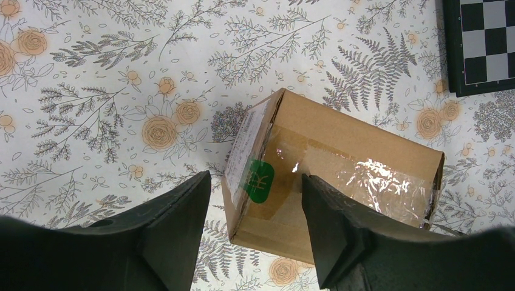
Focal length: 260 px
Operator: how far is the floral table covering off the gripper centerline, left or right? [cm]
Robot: 14.0 centimeters left
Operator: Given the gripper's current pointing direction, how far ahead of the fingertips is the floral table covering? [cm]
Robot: 17.2 centimeters
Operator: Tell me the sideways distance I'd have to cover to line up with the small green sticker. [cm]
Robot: 0.1 centimeters right
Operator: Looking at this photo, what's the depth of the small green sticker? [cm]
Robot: 14.7 centimeters
